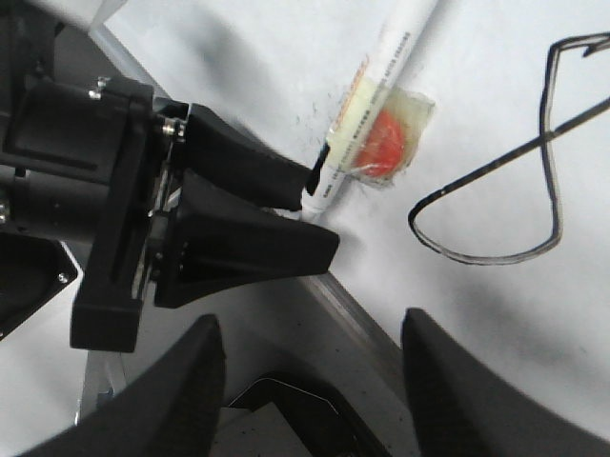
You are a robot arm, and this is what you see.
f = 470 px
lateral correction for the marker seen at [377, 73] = right
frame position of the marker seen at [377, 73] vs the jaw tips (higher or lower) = higher
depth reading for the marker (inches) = 7
